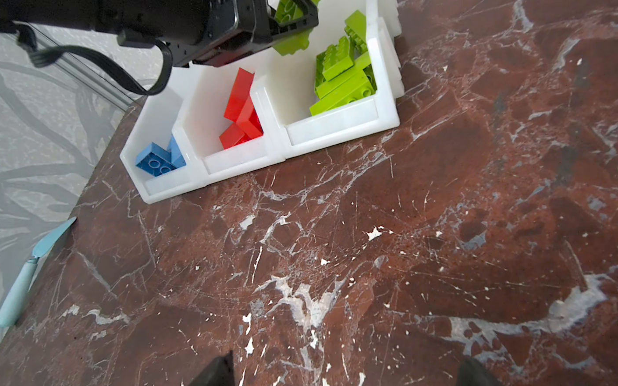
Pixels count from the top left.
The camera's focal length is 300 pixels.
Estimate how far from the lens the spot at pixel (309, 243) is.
Looks like 0.273 m.
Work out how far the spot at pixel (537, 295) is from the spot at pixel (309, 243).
Roughly 0.175 m.
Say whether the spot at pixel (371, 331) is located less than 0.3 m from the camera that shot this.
yes
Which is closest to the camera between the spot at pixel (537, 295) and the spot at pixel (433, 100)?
The spot at pixel (537, 295) is in front.
